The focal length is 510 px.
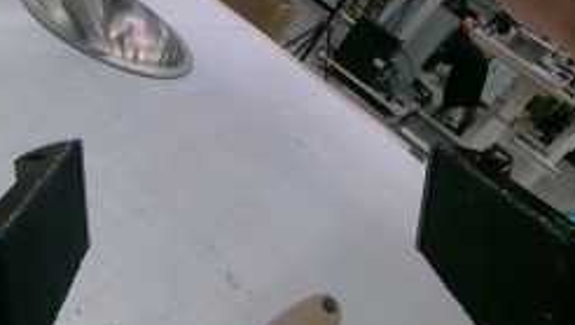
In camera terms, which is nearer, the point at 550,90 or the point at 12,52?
the point at 12,52

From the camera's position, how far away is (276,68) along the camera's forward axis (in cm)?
55.1

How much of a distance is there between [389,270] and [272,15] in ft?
6.46

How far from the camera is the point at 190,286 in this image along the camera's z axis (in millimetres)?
225

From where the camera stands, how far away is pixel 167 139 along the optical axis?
0.31 m

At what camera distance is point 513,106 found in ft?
9.60

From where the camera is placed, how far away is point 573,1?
0.30 metres

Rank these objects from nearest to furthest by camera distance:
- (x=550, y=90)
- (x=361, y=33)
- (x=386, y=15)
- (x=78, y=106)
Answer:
1. (x=78, y=106)
2. (x=550, y=90)
3. (x=361, y=33)
4. (x=386, y=15)

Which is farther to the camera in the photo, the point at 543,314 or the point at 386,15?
the point at 386,15

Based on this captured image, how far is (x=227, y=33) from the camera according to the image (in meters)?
0.55

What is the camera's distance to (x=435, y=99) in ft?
12.35

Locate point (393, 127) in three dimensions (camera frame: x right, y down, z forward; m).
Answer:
(0.594, -0.204, 3.046)

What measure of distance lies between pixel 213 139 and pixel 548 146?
5224 millimetres

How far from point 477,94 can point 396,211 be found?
3.45 meters

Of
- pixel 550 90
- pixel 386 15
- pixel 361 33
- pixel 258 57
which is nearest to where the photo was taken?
pixel 258 57

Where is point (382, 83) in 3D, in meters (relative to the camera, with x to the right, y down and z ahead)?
(0.553, -0.480, 3.170)

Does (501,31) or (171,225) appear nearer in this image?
(171,225)

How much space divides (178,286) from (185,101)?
6.96 inches

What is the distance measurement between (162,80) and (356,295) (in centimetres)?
20.1

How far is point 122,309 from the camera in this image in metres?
0.19

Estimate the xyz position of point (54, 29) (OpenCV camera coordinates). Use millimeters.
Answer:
(-159, -92, 326)

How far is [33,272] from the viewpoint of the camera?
0.237ft

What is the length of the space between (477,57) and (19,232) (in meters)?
3.73
